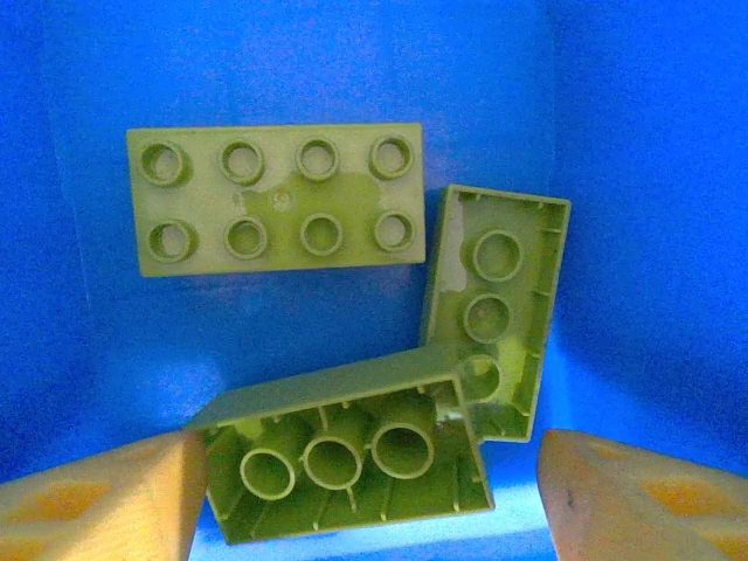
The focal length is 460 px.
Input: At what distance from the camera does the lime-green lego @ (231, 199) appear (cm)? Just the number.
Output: 10.0
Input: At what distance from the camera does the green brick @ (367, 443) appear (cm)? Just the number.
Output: 9.8
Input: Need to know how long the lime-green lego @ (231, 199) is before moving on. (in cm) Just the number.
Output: 6.4
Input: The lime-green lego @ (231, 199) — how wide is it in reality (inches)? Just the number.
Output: 1.2
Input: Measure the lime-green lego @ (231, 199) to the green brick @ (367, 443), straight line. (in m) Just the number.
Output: 0.061
